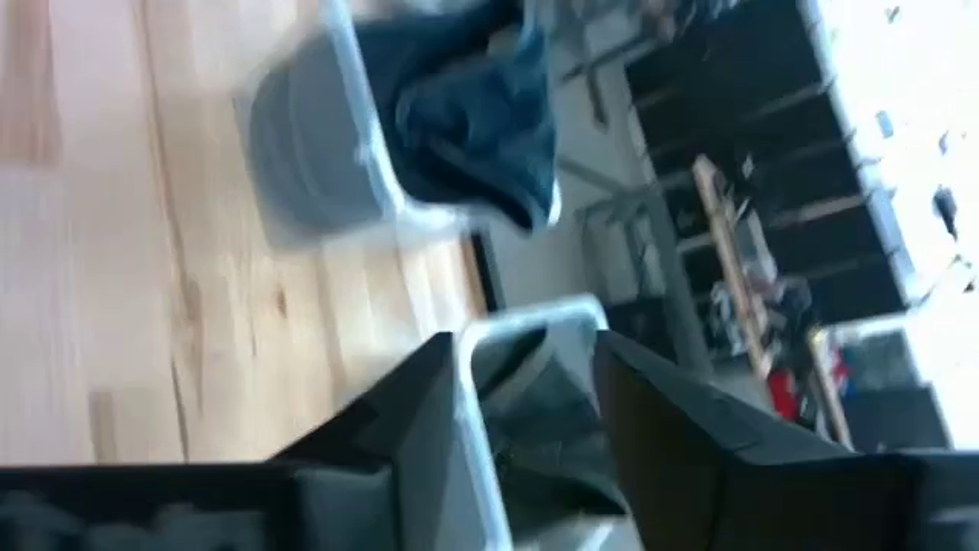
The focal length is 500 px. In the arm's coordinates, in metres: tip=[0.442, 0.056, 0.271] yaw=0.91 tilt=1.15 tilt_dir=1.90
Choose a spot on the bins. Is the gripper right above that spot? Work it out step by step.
Bins: pixel (526, 414)
Going straight down, the gripper lands at: (96, 468)
Gap right in the picture ~ 0.305 m
Gap up in the picture ~ 0.077 m
Picture right, in the arm's axes = (cos(yaw), sin(yaw)) = (cos(0.91), sin(0.91)) = (0.614, 0.790)
Picture up, in the arm's axes = (-sin(yaw), cos(yaw)) = (-0.790, 0.614)
Move = gap right * picture right + gap up * picture up = 0.305 * (0.614, 0.790) + 0.077 * (-0.790, 0.614) = (0.126, 0.288) m
Goal = tip + move = (0.442, 0.056) + (0.126, 0.288) = (0.568, 0.344) m
Distance to move = sqrt(0.126**2 + 0.288**2) = 0.314 m
Lined up (within 0.02 m)? 0.314 >= 0.02, so no
